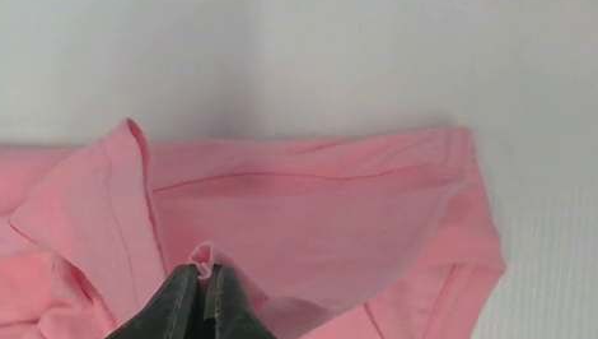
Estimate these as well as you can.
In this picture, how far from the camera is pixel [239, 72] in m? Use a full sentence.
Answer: Looking through the camera, pixel [239, 72] is about 0.30 meters away.
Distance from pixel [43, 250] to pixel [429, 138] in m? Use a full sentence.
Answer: The actual distance between pixel [429, 138] and pixel [43, 250] is close to 0.22 meters.
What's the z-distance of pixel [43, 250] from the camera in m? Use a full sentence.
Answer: From where the picture was taken, pixel [43, 250] is about 0.29 meters away.
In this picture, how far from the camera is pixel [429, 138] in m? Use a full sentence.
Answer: The depth of pixel [429, 138] is 0.30 meters.
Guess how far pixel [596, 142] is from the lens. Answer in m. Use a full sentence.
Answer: Seen from the camera, pixel [596, 142] lies at a depth of 0.31 meters.
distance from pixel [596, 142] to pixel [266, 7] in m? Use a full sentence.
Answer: The estimated distance from pixel [266, 7] to pixel [596, 142] is 0.19 meters.
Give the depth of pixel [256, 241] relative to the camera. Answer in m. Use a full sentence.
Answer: As far as I can tell, pixel [256, 241] is 0.29 meters from the camera.
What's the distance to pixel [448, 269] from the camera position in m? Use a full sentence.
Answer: In this image, the depth of pixel [448, 269] is roughly 0.30 meters.
